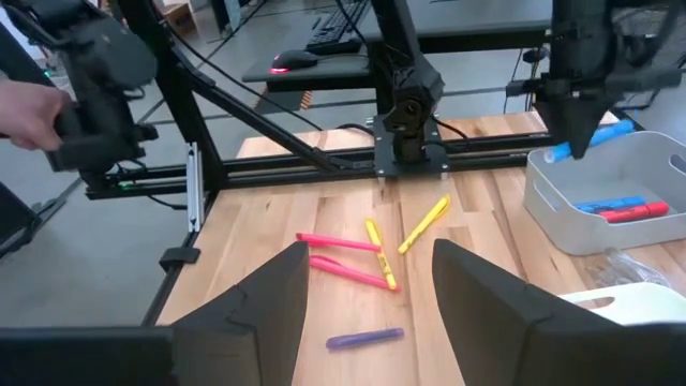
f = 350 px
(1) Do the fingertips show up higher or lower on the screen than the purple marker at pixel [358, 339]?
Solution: higher
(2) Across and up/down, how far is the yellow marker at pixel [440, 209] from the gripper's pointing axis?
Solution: right 14.3 centimeters, down 15.2 centimeters
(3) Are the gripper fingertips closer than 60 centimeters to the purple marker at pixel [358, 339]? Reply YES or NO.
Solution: YES
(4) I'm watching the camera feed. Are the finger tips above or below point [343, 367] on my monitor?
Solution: above
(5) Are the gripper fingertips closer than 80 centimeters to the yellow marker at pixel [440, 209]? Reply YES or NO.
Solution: YES
